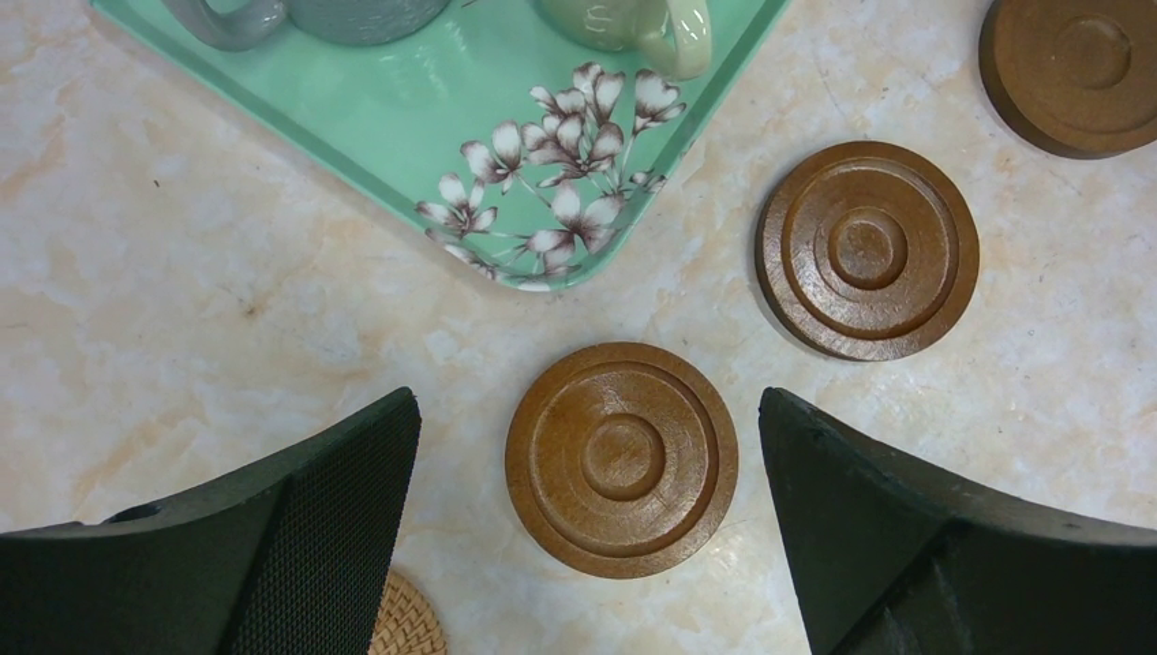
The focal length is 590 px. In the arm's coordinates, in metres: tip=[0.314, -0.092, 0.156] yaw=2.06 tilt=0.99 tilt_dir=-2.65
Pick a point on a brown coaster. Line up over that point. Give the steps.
Brown coaster: pixel (620, 444)
Where the gripper would land: (590, 403)
Gap right in the image: about 0.015 m
Gap up in the image: about -0.019 m
Image right, in the arm's axes = (cos(yaw), sin(yaw)) = (cos(2.06), sin(2.06)) = (-0.470, 0.883)
Image up, in the arm's axes = (-sin(yaw), cos(yaw)) = (-0.883, -0.470)
Move = gap right * image right + gap up * image up = 0.015 * (-0.470, 0.883) + (-0.019) * (-0.883, -0.470) = (0.010, 0.022) m
Goal = tip + move = (0.314, -0.092) + (0.010, 0.022) = (0.324, -0.070) m
Length of the move = sqrt(0.010^2 + 0.022^2) = 0.024 m
Lined up to begin with (within 0.02 m)? 0.024 >= 0.02, so no
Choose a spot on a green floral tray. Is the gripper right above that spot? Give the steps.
Green floral tray: pixel (508, 133)
Where the gripper would land: (590, 403)
Gap right in the image: about -0.040 m
Gap up in the image: about 0.133 m
Image right, in the arm's axes = (cos(yaw), sin(yaw)) = (cos(2.06), sin(2.06)) = (-0.470, 0.883)
Image up, in the arm's axes = (-sin(yaw), cos(yaw)) = (-0.883, -0.470)
Move = gap right * image right + gap up * image up = -0.040 * (-0.470, 0.883) + 0.133 * (-0.883, -0.470) = (-0.099, -0.098) m
Goal = tip + move = (0.314, -0.092) + (-0.099, -0.098) = (0.215, -0.190) m
Length of the move = sqrt((-0.099)^2 + (-0.098)^2) = 0.139 m
Lined up (within 0.02 m)? 0.139 >= 0.02, so no
